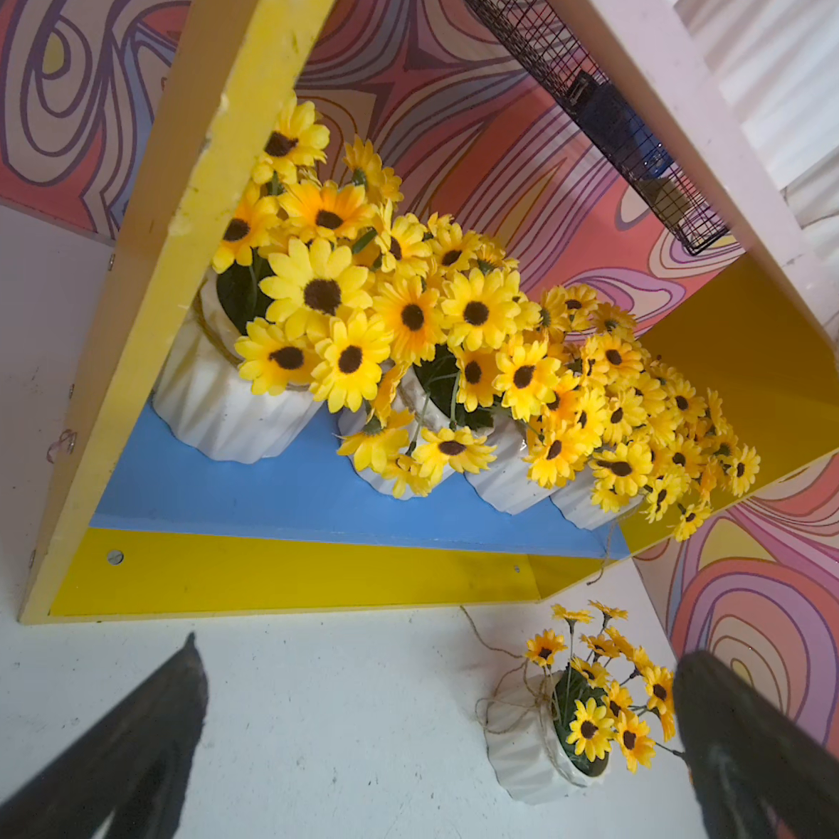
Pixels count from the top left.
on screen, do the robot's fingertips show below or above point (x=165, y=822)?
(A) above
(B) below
A
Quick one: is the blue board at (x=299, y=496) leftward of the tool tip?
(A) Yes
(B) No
A
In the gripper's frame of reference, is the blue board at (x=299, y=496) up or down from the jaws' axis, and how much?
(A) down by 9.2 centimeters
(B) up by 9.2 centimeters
A
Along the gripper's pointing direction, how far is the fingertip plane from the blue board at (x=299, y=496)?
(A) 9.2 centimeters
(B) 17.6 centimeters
B
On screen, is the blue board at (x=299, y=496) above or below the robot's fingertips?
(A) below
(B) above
B
